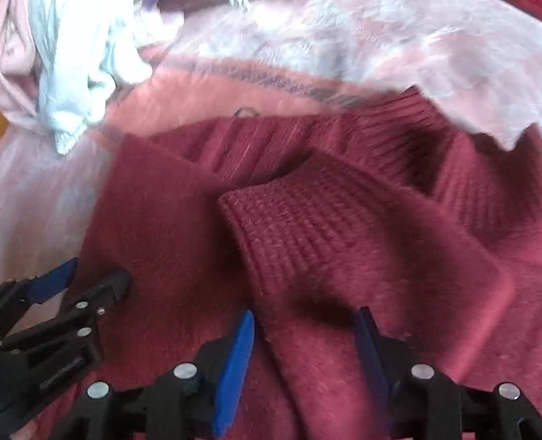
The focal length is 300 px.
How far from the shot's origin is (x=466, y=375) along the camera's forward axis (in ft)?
0.37

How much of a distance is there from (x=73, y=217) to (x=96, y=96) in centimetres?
14.2

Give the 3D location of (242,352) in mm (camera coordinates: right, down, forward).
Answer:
(-11, 46, 99)

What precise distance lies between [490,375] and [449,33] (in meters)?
0.30

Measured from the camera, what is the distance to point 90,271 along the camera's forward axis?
0.647ft

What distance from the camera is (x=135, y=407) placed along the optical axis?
2.54 inches

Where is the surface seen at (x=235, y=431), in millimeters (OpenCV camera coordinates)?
(-22, 110, 129)

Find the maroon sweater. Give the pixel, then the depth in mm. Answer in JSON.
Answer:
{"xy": [352, 264], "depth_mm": 132}

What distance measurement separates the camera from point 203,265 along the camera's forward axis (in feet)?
0.55

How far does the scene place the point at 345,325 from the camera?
125 millimetres

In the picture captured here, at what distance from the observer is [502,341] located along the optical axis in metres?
0.11

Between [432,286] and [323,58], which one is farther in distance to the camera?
[323,58]

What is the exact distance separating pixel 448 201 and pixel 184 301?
6.29 inches

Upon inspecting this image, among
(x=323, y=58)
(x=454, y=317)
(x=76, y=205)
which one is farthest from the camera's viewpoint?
(x=76, y=205)

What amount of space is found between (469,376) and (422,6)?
0.37 m

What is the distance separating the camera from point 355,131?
0.18 m

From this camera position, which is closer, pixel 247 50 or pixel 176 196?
pixel 176 196

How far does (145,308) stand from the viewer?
0.17 metres
